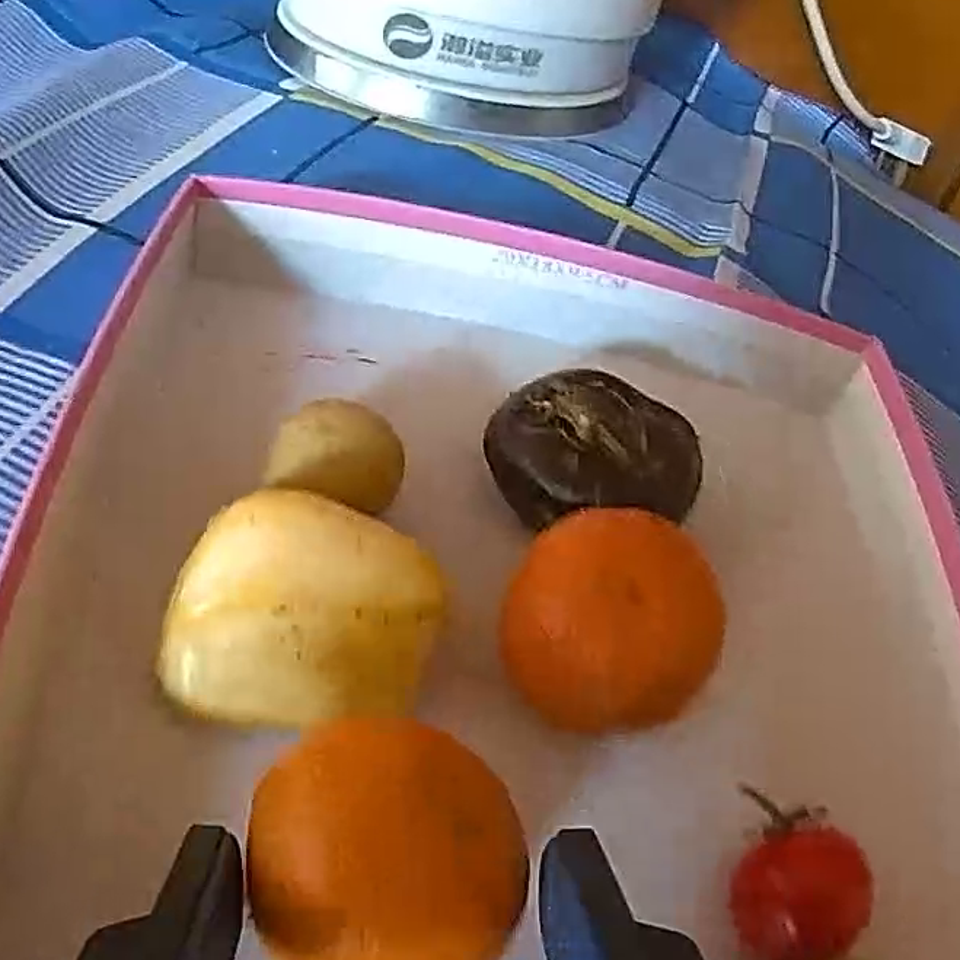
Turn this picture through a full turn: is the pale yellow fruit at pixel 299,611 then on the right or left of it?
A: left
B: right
A
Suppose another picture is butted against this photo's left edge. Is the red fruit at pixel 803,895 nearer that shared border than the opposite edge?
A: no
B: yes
A
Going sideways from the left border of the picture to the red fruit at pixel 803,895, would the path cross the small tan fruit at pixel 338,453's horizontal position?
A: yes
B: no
A
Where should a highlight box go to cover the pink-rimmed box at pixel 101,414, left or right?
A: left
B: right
A
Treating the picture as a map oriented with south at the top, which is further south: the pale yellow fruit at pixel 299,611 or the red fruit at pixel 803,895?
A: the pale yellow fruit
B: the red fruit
A
